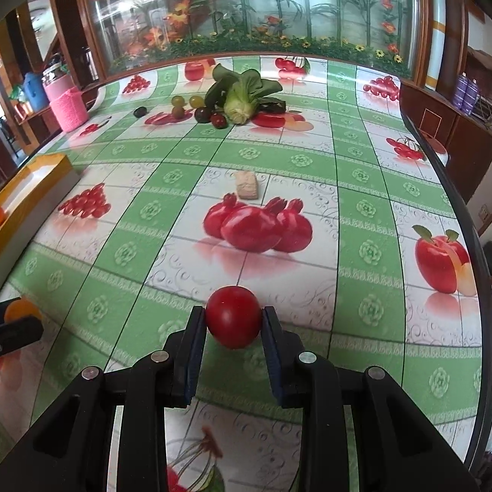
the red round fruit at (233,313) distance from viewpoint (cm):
10.6
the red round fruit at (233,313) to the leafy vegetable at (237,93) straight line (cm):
29.6
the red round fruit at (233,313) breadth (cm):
2.7
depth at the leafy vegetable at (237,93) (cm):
26.7
